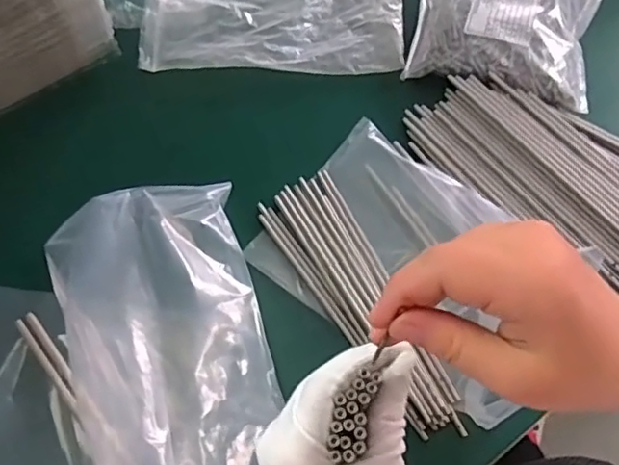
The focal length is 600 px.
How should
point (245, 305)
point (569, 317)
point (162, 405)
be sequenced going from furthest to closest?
point (245, 305), point (162, 405), point (569, 317)

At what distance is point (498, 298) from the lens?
0.223m

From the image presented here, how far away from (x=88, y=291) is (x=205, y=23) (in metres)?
0.330

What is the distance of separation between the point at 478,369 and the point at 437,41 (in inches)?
18.69

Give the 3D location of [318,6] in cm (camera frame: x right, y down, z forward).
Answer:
(1.0, -25.9, 67.3)

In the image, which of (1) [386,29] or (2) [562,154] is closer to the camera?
(2) [562,154]

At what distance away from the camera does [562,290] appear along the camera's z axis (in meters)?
0.218

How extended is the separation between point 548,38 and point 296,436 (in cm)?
51.9

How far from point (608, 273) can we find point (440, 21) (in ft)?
1.021

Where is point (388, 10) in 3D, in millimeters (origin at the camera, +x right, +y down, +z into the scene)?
(90, -255, 672)

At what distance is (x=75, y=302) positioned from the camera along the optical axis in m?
0.525

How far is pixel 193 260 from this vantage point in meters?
0.529

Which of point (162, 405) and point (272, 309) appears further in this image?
point (272, 309)

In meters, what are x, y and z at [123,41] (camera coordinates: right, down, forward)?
(-0.207, -0.212, 0.659)

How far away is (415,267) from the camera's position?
239mm

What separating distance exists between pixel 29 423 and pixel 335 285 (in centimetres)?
28.8

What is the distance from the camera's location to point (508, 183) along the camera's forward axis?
0.581 meters

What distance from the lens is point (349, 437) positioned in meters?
0.276

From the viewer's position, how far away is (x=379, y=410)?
0.294 m

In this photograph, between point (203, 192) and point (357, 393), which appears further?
point (203, 192)

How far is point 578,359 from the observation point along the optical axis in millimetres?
228

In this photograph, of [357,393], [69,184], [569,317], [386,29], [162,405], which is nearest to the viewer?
[569,317]

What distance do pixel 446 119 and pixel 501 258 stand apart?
0.413 metres
